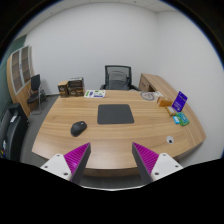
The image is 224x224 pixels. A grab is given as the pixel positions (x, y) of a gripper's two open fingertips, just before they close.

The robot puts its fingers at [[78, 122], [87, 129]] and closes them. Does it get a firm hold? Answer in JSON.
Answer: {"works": true}

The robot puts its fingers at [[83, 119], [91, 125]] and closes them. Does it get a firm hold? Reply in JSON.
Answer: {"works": false, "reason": "misses"}

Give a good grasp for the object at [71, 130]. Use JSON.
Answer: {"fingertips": [[70, 127], [77, 136]]}

